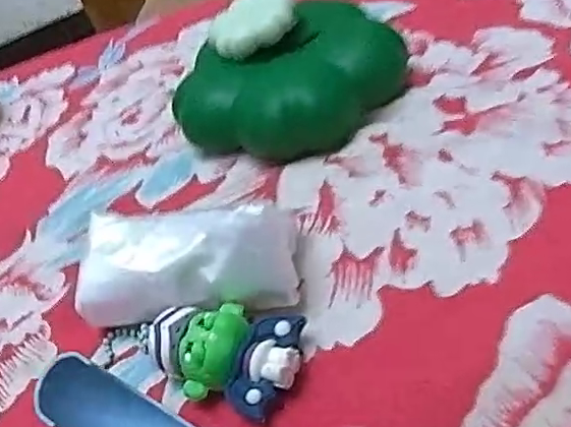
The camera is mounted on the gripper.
Q: Suppose the image is cut down the middle and the two halves trade places. Would the white tissue pack then sit in the right-hand half?
1: no
2: yes
A: 2: yes
Q: From the camera's own point of view, is the white tissue pack toward its left or right?
1: left
2: right
A: 1: left
